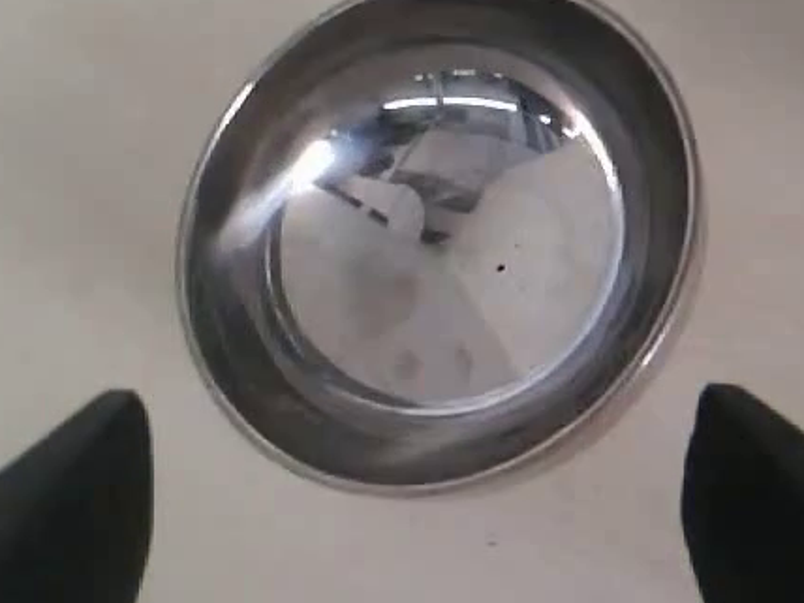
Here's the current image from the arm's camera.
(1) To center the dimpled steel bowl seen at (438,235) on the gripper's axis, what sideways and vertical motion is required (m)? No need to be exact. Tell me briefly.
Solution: Move 0.01 m to the right and 0.04 m down.
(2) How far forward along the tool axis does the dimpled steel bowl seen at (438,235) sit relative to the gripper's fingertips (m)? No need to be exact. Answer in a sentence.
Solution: The remaining forward travel before the fingers are even with the dimpled steel bowl seen at (438,235) is 0.17 m.
